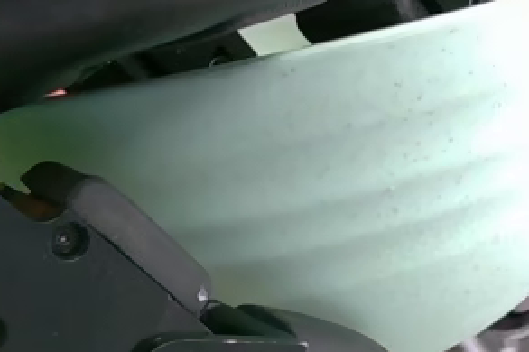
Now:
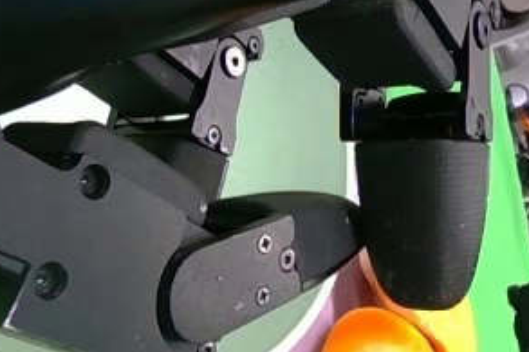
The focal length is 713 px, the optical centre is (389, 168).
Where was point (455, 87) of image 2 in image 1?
out of view
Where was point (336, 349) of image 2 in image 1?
out of view
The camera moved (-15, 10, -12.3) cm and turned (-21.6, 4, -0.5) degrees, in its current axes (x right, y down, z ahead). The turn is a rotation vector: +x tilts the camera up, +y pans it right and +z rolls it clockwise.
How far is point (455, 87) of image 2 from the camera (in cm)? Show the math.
Same point in image 1: out of view, so can't triangulate
Depth ≈ 15.8 cm
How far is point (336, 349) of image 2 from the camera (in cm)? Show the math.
Same point in image 1: out of view, so can't triangulate
Depth ≈ 34.5 cm
